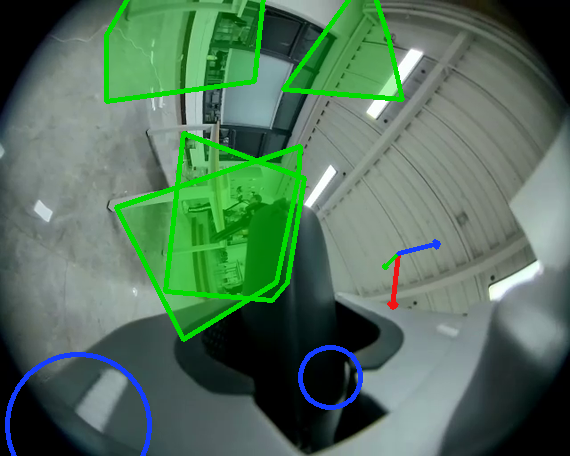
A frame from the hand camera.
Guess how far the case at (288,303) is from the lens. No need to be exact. 0.07 metres.
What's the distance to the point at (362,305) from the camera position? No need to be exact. 0.07 metres.
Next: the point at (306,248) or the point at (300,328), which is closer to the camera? The point at (300,328).
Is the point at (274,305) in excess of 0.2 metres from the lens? No.
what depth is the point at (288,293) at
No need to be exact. 0.07 metres.
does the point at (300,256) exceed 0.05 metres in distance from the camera Yes.
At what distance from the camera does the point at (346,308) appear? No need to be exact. 0.07 metres.
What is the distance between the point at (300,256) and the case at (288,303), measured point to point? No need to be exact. 0.03 metres.
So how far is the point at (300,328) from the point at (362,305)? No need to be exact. 0.04 metres.
